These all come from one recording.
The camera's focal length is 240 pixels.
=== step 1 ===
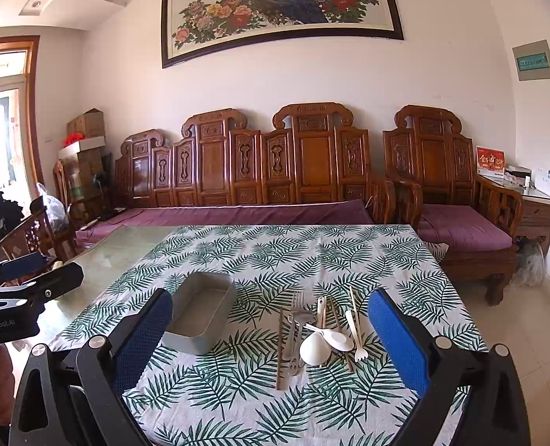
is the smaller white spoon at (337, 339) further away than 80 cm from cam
no
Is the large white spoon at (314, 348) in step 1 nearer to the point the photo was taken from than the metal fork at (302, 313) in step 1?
yes
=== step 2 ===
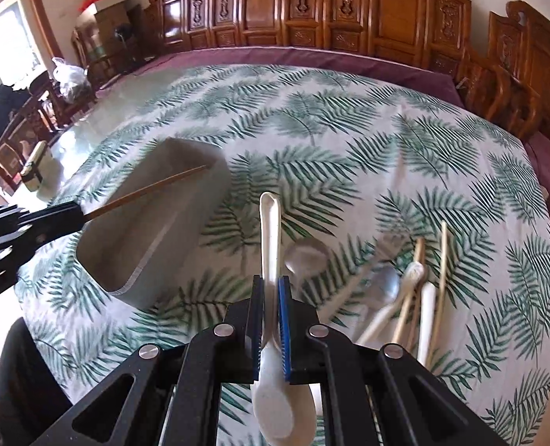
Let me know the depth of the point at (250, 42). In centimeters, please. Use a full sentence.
The depth of the point at (250, 42) is 108.2 cm.
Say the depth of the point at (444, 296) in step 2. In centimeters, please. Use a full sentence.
Measured from the camera, the point at (444, 296) in step 2 is 19.9 cm away.
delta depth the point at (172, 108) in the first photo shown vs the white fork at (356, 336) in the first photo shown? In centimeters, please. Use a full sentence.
With the white fork at (356, 336) in the first photo shown set to zero depth, the point at (172, 108) in the first photo shown sits at 123.6 cm.
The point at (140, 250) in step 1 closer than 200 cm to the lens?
yes
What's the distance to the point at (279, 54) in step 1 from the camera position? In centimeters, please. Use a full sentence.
The range from the camera to the point at (279, 54) in step 1 is 136.1 cm.
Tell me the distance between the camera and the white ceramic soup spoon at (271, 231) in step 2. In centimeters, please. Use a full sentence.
The camera is separated from the white ceramic soup spoon at (271, 231) in step 2 by 14.4 cm.
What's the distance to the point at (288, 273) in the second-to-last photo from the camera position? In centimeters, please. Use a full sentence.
Measured from the camera, the point at (288, 273) in the second-to-last photo is 63.5 cm away.
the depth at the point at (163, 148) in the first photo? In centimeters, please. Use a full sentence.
The camera's distance to the point at (163, 148) in the first photo comes out to 171.9 cm.
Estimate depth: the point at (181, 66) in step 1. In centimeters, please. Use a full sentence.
The image puts the point at (181, 66) in step 1 at a depth of 149.7 cm.
